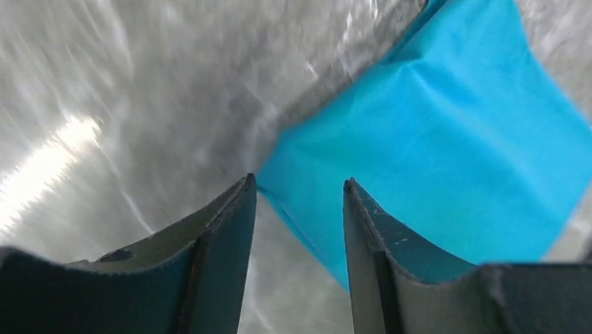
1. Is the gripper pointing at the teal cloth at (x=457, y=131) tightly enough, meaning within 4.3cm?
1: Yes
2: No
2
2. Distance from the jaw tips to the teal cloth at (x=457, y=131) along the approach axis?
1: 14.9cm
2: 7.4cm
2
